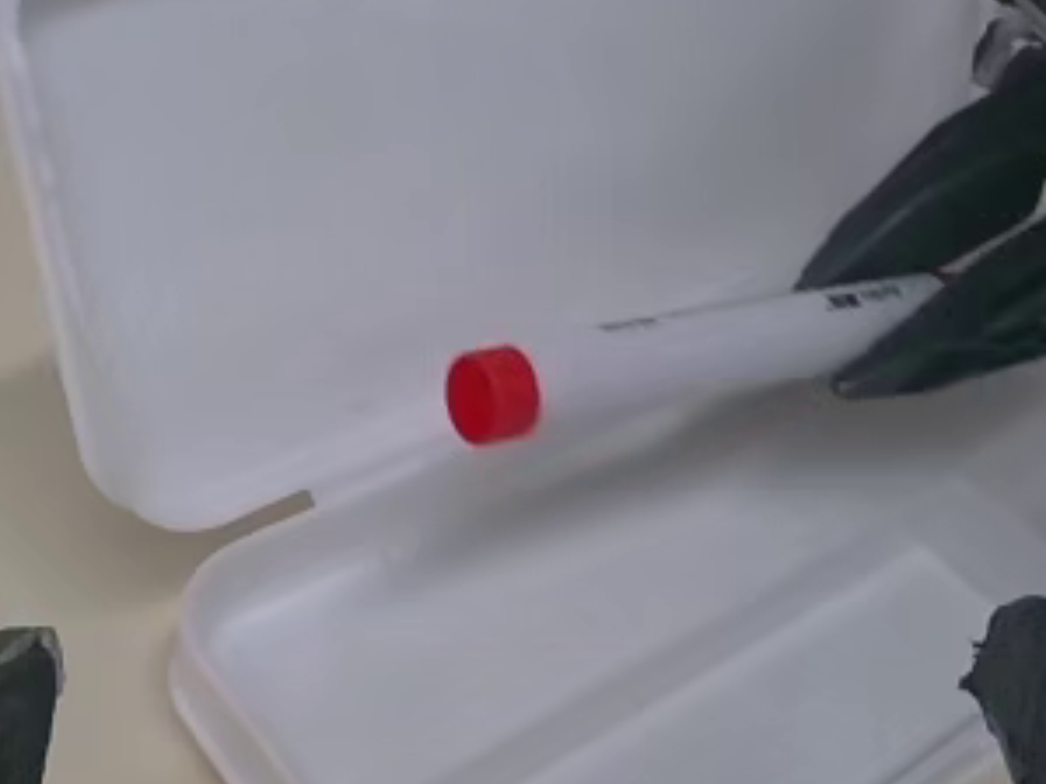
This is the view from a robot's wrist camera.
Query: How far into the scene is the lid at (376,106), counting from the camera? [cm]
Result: 20.8
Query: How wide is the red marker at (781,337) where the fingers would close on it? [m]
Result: 0.013
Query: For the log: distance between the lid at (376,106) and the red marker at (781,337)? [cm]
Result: 7.1
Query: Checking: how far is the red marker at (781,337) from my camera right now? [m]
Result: 0.215
